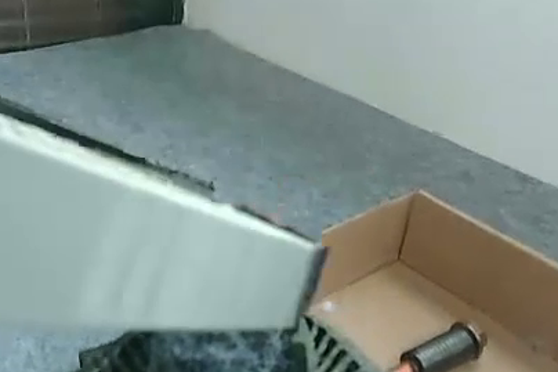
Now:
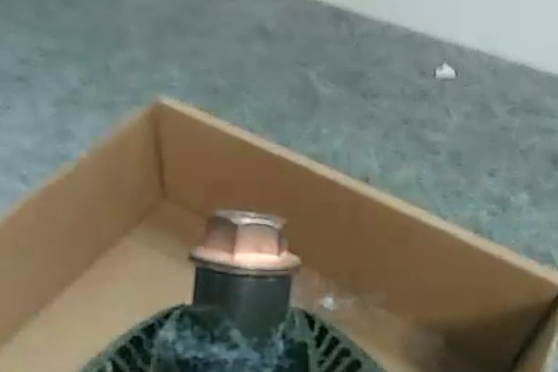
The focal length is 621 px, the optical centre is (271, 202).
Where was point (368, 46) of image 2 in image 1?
[546, 201]
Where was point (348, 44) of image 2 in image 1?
[531, 197]
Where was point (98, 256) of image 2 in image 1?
[353, 282]
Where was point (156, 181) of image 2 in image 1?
[396, 246]
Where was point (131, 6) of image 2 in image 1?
[372, 146]
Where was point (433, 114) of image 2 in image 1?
out of view
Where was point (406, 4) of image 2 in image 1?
out of view
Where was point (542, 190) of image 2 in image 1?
out of view
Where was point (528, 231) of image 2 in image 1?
out of view
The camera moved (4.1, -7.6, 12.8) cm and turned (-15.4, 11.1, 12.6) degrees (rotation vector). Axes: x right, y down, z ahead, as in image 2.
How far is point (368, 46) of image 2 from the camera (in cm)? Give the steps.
Match in image 1: (546, 201)
Lens distortion: small
Without the rotation = (546, 201) rotated by (15.4, -11.1, -12.6) degrees = (397, -11)
Shift in y = -11 − 46 = -57 px
Pixels from centre = -11 − 202 = -213 px
Depth = (focal length × move down − pixels from centre × move ahead) ÷ shift = (621 × (-7.6) − (-213) × 12.8) ÷ (-57) = (-4719.6 − (-2726.4)) ÷ (-57) = -1993.2 ÷ (-57) = 35.0 cm
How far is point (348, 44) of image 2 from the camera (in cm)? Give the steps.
Match in image 1: (531, 197)
Lens distortion: small
Without the rotation = (531, 197) rotated by (15.4, -11.1, -12.6) degrees = (383, -12)
Shift in y = -12 − 44 = -56 px
Pixels from centre = -12 − 202 = -214 px
Depth = (focal length × move down − pixels from centre × move ahead) ÷ shift = (621 × (-7.6) − (-214) × 12.8) ÷ (-56) = (-4719.6 − (-2739.2)) ÷ (-56) = -1980.4 ÷ (-56) = 35.4 cm
